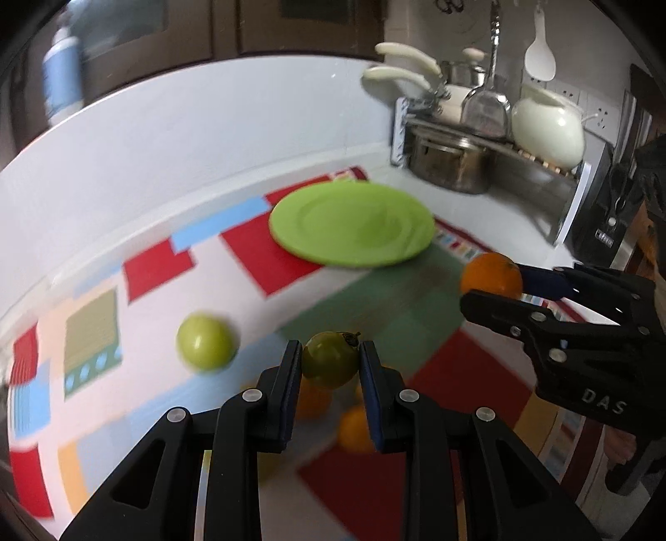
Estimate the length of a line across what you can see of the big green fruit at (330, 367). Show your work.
True size ≈ 2.7 cm
Opposite edges: (330, 331), (330, 388)
Apparent size = 388 - 331 = 57 px
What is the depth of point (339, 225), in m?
0.339
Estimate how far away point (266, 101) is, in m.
0.308
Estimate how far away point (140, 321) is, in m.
0.225
